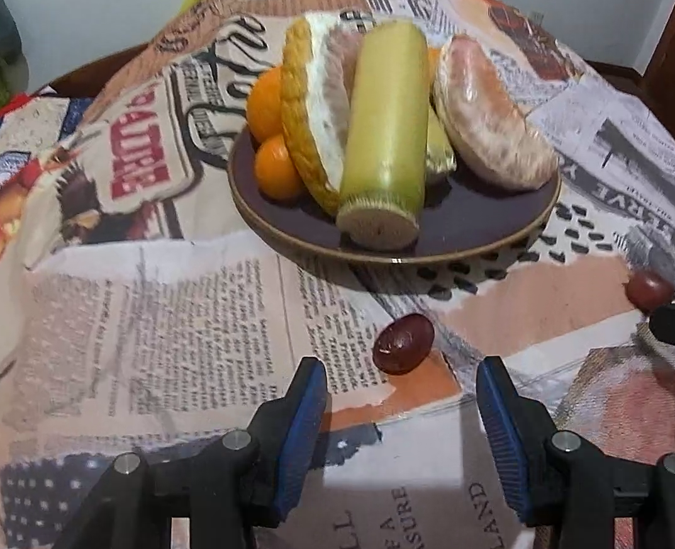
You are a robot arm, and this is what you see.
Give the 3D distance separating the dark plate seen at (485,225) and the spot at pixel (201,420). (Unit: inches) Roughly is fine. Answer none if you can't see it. roughly 6in
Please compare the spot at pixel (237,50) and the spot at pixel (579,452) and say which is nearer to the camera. the spot at pixel (579,452)
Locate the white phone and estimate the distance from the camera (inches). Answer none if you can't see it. none
